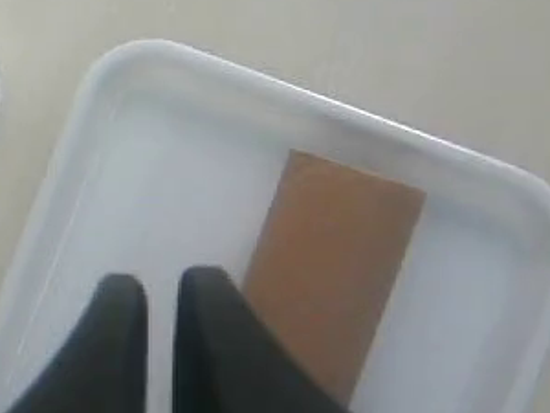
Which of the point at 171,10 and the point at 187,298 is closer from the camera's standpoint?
the point at 187,298

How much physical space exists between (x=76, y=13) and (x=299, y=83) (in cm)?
9.1

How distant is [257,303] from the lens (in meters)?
0.297

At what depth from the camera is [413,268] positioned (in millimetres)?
339

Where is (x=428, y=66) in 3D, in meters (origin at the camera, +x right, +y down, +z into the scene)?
(0.055, -0.051, 0.334)

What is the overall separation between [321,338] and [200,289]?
7.59 inches

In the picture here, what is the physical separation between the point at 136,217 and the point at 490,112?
13.5cm

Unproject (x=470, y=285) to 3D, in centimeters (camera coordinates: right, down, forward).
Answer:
(6.8, 2.7, 33.7)

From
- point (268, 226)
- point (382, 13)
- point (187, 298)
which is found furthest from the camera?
point (382, 13)

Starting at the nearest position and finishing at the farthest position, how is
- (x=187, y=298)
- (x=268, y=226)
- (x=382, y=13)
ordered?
(x=187, y=298)
(x=268, y=226)
(x=382, y=13)

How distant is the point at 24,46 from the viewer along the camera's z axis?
343 millimetres

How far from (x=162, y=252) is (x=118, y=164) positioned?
3.8 centimetres

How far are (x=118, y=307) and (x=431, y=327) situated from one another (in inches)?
9.82

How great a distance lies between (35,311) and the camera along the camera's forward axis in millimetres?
348

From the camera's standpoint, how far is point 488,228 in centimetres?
33.6

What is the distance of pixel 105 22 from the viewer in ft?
1.118

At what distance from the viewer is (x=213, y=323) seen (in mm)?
100

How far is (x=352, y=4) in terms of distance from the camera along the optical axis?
0.334 m

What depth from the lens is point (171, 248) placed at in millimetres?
344

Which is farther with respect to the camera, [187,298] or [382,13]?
[382,13]

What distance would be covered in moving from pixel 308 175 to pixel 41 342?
5.17 inches

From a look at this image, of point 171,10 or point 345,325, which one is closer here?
point 345,325

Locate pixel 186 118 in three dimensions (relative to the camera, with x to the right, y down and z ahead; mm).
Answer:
(-34, -33, 341)
